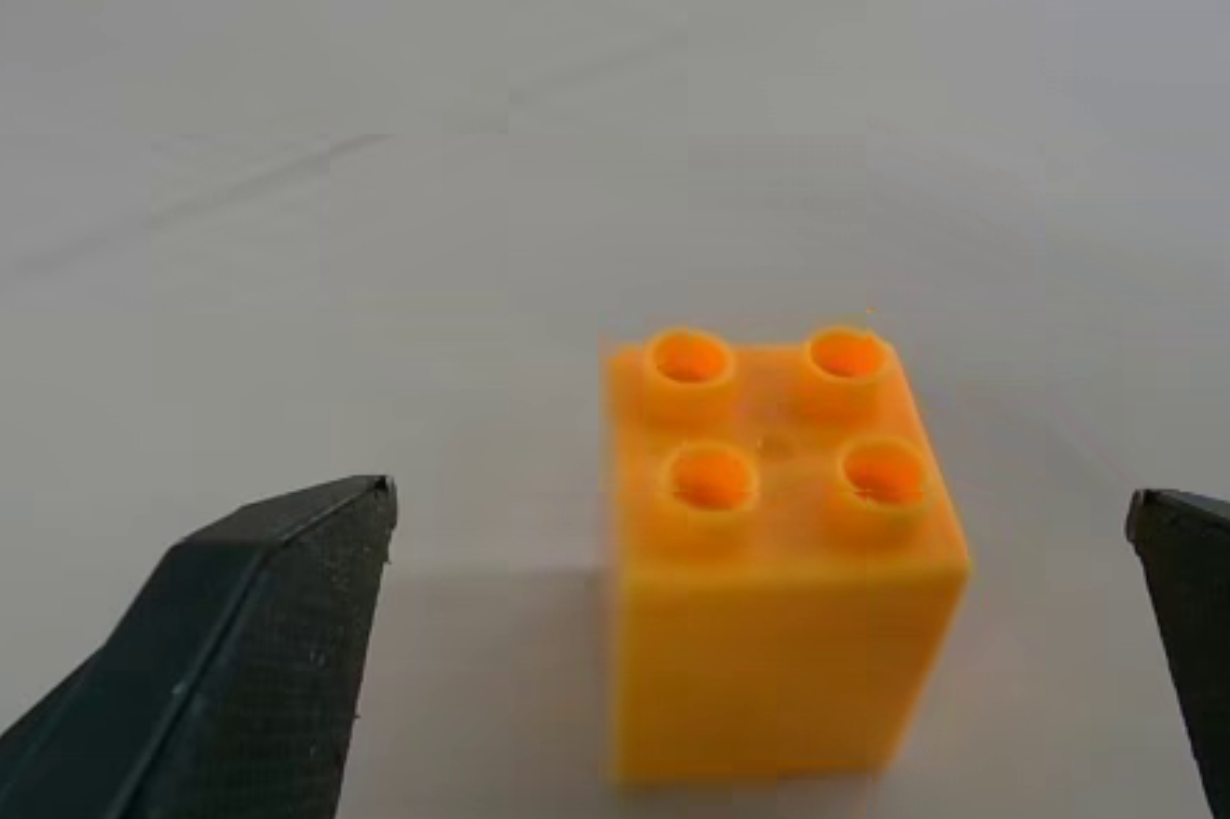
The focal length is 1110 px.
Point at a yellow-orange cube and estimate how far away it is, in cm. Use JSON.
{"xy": [778, 557], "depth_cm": 10.3}
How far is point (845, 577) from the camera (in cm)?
10.2
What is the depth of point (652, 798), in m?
0.120
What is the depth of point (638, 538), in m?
0.105
